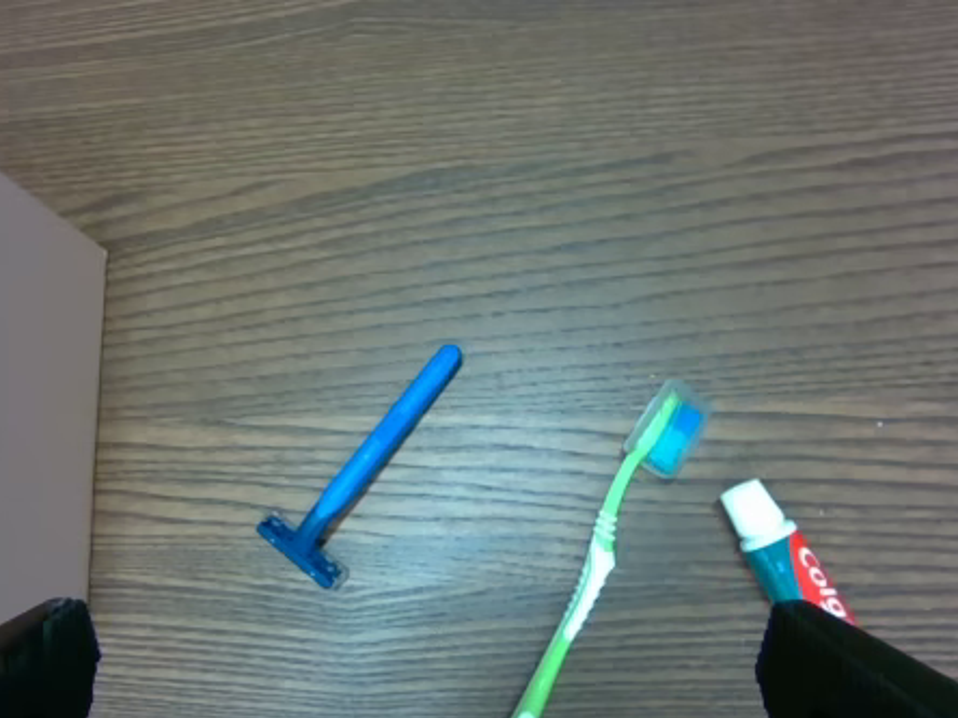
Tell me the along-axis distance from the gripper's tips to the toothpaste tube near (x=784, y=563). Give it in inches. Number only.
5.3

The toothpaste tube near (x=784, y=563) is to the right of the end effector, true?
Yes

